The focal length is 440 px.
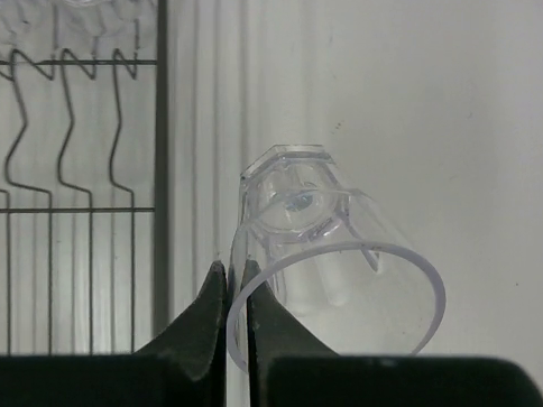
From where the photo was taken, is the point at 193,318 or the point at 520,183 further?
the point at 520,183

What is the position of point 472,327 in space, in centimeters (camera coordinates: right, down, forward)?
(15.8, 9.8, 35.1)

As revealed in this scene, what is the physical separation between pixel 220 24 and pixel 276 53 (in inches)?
1.96

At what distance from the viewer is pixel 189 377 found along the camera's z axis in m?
0.04

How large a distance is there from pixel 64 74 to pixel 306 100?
18.8cm

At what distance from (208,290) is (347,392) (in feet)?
0.28

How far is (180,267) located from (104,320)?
6.9 cm

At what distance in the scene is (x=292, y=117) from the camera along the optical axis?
0.35 meters

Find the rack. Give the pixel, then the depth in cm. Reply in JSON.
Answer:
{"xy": [159, 109], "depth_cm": 33.5}

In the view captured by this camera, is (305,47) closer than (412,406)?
No

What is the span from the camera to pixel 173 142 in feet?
1.10

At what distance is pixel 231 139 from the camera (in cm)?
34.1

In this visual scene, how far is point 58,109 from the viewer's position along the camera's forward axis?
0.33m

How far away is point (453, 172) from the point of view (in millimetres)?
355

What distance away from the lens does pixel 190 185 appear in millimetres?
337

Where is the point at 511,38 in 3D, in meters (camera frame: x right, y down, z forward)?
(0.192, -0.132, 0.364)

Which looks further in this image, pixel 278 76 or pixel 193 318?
pixel 278 76

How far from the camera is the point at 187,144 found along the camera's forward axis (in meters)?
0.34
